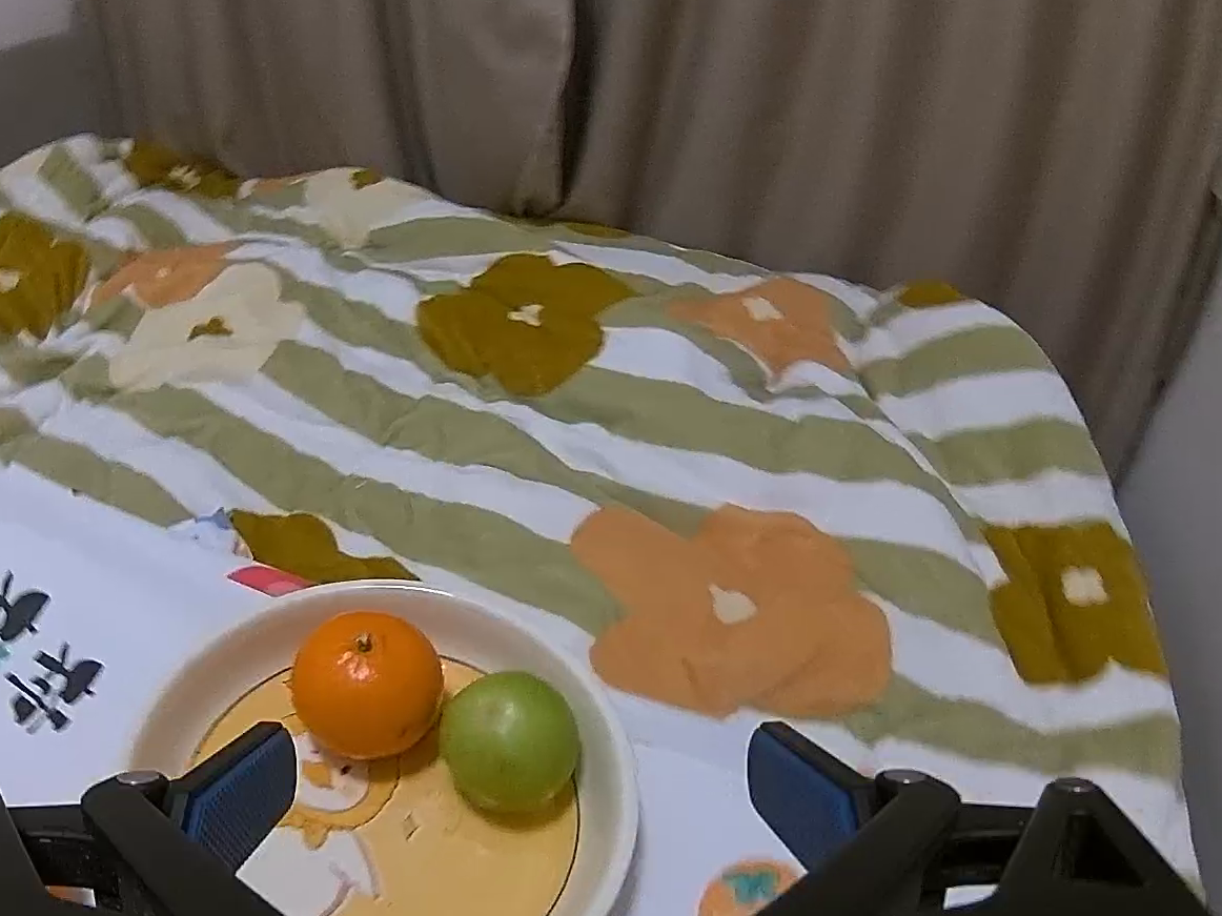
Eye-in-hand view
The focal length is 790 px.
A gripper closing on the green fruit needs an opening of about 0.05 m.
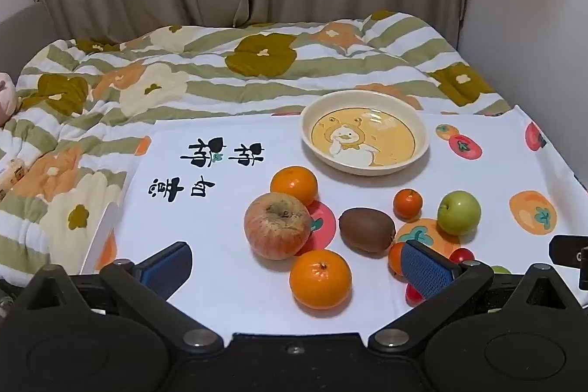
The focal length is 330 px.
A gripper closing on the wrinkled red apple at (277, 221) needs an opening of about 0.07 m.
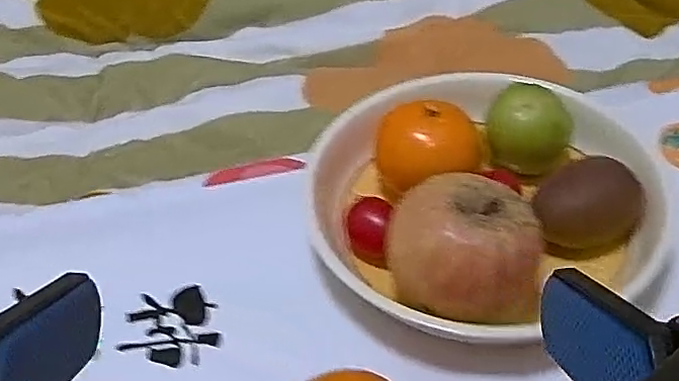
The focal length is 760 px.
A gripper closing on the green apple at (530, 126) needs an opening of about 0.05 m.
